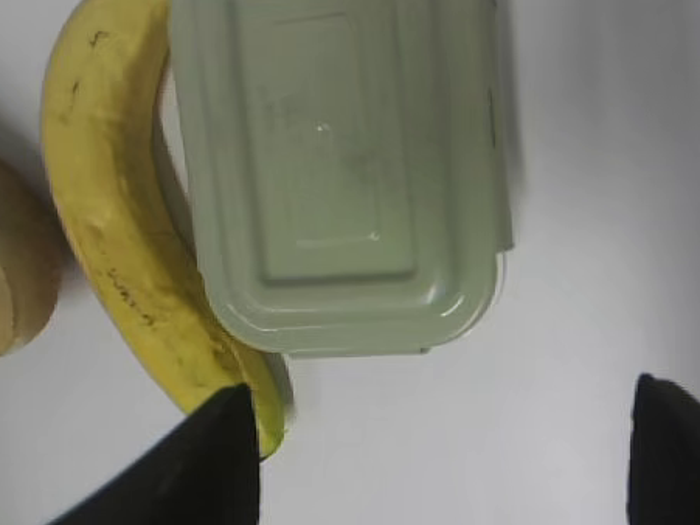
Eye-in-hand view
What's the along-axis gap between the gripper tips and the banana? (Unit: millimetres) Number only.
Answer: 199
Which way should the end effector shift to line up with the banana, left or right?
Answer: left
My camera shows the banana; should I move up or down in this frame to point straight at it?
Answer: up
